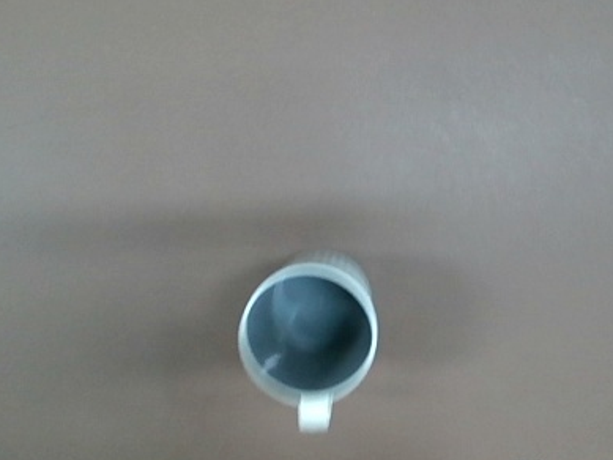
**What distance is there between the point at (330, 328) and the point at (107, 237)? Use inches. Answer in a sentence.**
The point at (330, 328) and the point at (107, 237) are 7.0 in apart.

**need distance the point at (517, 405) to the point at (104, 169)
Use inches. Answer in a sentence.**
Taking depth into account, the point at (517, 405) and the point at (104, 169) are 14.0 in apart.

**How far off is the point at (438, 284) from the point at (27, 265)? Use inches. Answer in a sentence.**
The straight-line distance between the point at (27, 265) and the point at (438, 284) is 12.1 in.

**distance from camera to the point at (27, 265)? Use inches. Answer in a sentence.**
The distance between the lens and the point at (27, 265) is 18.9 in.

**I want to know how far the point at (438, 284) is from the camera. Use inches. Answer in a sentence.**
From the viewpoint of this photo, the point at (438, 284) is 17.6 in away.

